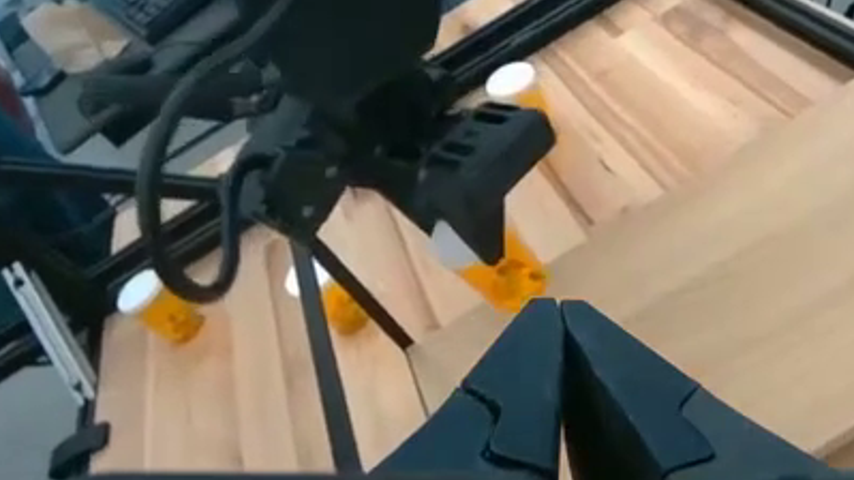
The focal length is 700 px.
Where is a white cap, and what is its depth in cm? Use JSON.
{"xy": [510, 82], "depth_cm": 62.2}
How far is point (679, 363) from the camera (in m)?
0.401
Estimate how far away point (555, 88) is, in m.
0.693
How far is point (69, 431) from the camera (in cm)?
67.2
